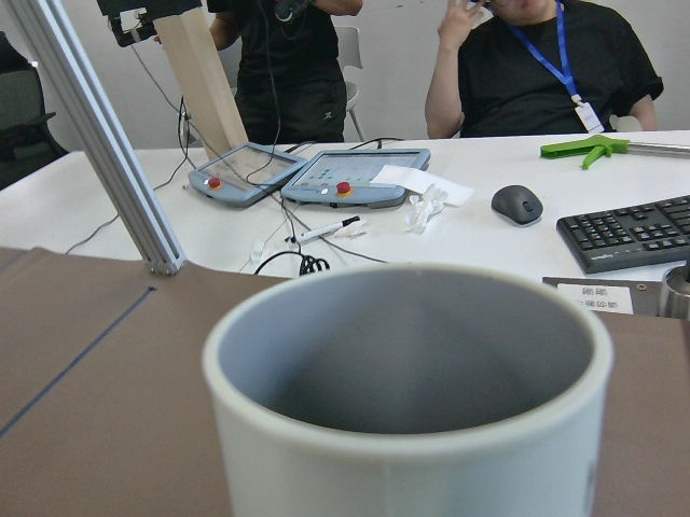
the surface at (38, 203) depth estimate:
148.8 cm
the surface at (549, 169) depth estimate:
100.9 cm
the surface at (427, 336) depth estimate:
11.8 cm
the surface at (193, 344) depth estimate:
64.2 cm
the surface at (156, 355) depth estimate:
63.7 cm
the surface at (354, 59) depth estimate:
180.0 cm
